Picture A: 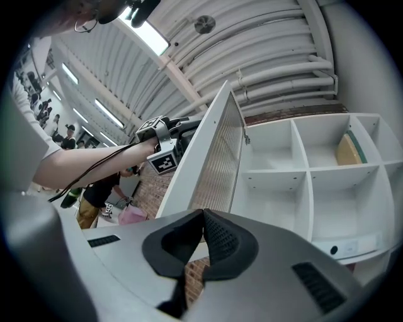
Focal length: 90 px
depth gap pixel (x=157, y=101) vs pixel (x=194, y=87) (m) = 0.45
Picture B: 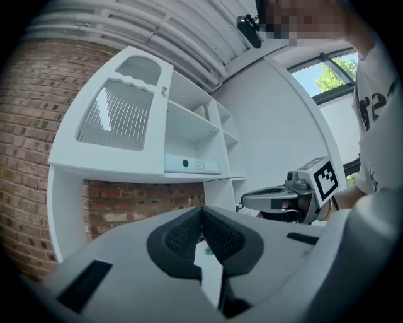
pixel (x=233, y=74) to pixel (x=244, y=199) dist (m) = 1.82
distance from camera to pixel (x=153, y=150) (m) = 0.26
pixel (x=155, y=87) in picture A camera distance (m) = 1.57
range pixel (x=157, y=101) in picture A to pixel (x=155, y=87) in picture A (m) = 0.33
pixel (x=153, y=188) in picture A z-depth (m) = 1.61
